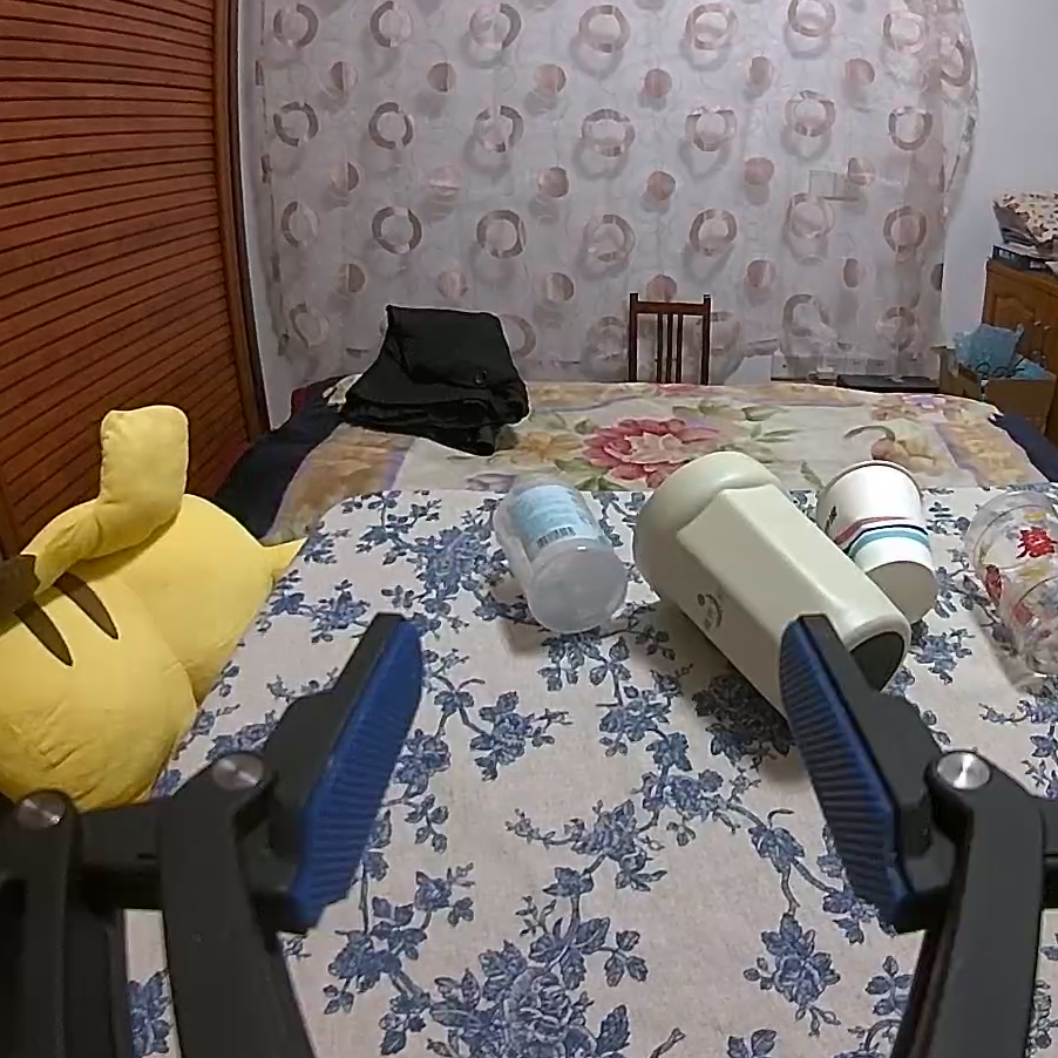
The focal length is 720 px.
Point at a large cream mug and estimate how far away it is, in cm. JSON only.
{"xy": [765, 590], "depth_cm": 30.3}
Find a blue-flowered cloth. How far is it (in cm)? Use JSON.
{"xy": [612, 836], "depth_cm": 25.2}
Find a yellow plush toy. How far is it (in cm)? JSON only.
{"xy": [96, 637], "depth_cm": 48.1}
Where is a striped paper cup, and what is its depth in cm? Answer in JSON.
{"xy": [882, 531], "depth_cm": 36.8}
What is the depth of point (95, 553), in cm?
51.6
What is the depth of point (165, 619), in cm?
55.2
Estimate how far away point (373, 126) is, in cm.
193.5
